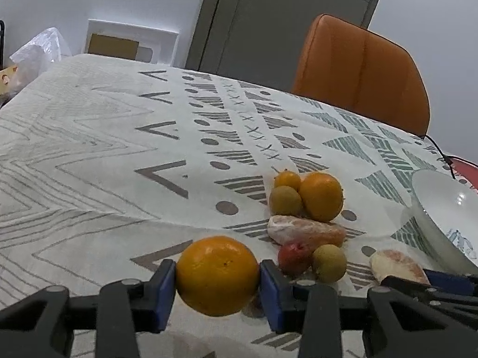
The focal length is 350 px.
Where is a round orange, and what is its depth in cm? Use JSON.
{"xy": [216, 270], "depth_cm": 13.6}
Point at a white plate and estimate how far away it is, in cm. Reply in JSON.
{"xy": [470, 237], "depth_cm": 34.8}
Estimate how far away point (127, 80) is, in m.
0.432
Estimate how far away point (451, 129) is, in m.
1.085
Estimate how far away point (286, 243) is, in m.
0.236
